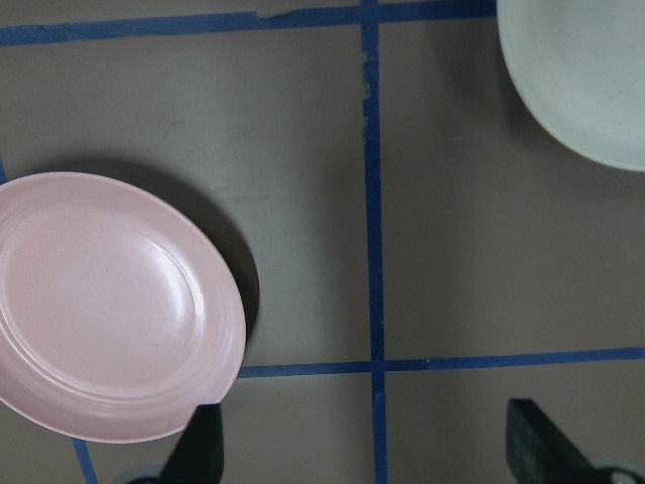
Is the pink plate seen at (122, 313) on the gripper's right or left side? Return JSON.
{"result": "left"}
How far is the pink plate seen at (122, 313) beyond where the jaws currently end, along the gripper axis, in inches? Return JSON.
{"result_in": 6.7}
